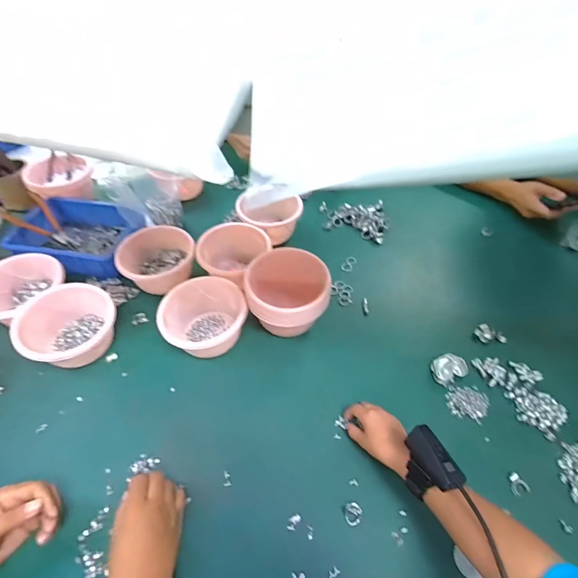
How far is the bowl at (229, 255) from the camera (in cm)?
73.8
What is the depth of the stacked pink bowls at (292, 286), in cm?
66.1
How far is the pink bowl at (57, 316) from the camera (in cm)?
61.8
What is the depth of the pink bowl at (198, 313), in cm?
63.3
